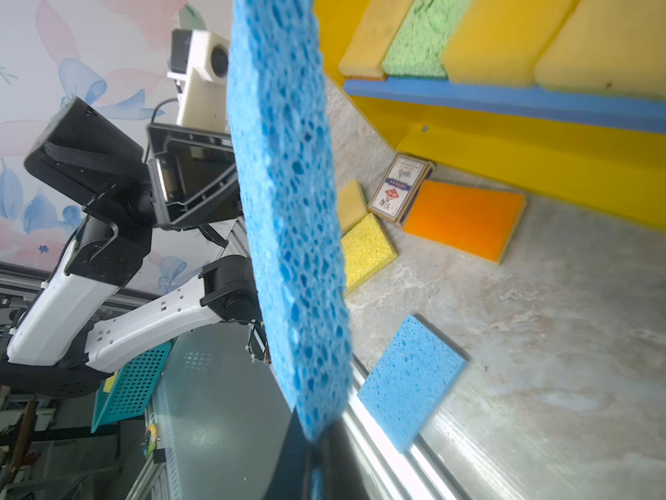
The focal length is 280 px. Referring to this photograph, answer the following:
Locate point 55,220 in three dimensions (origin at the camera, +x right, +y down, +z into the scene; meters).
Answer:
(-0.540, -0.054, 0.511)

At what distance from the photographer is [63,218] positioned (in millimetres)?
517

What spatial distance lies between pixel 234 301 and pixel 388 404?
23.6cm

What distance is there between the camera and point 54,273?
0.30 m

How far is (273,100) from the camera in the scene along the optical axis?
0.06 meters

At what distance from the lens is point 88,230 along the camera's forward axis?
27.5 centimetres

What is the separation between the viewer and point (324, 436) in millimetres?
72

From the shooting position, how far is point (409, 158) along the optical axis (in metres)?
0.40

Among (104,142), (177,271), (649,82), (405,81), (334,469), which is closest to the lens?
(334,469)

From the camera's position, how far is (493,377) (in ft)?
0.93

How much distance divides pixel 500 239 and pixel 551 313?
7.6 cm

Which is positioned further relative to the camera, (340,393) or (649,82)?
(649,82)

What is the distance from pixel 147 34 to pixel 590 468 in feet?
2.51

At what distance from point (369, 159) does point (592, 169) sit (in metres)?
0.28

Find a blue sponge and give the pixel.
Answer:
[288, 195]

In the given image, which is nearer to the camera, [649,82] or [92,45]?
[649,82]

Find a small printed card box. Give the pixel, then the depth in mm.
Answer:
(400, 188), 396 mm

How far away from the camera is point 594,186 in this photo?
0.882ft

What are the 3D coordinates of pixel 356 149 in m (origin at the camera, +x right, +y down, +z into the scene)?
(0.039, -0.168, 0.504)
